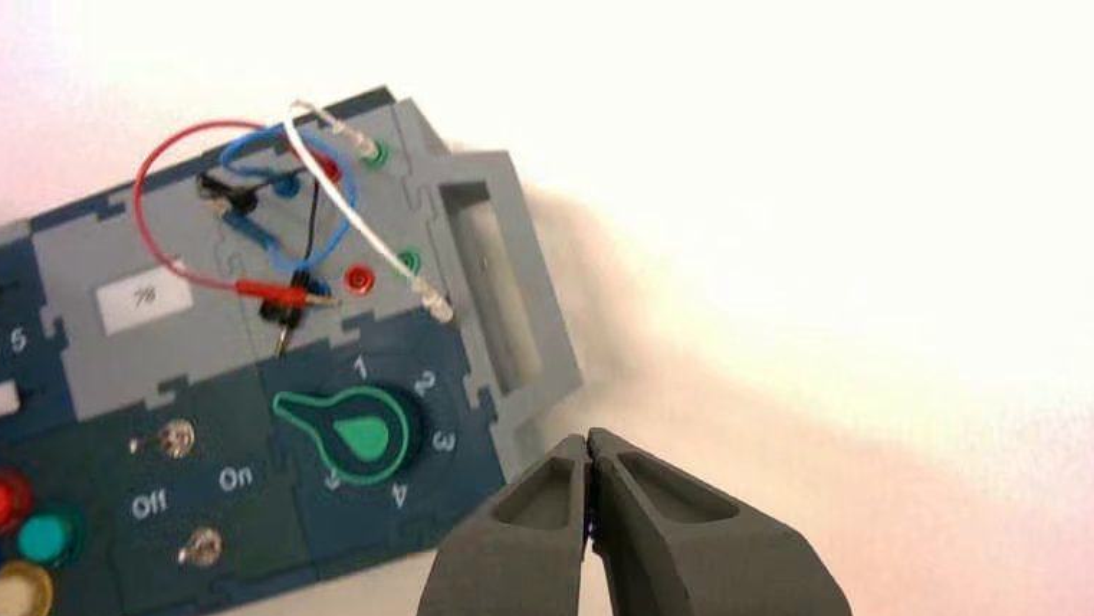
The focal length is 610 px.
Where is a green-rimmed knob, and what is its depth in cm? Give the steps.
Pixel: (360, 423)
Edge pixels: (344, 390), (351, 483)
Apparent size = sqrt((351 - 344)**2 + (483 - 390)**2) = 93 px
Real size ~ 4.1 cm
Depth = focal length * real size / apparent size = 610 * 4.1 / 93 = 26.9 cm
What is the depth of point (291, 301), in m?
0.285
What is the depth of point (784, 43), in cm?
35.6
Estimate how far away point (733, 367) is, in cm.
35.1
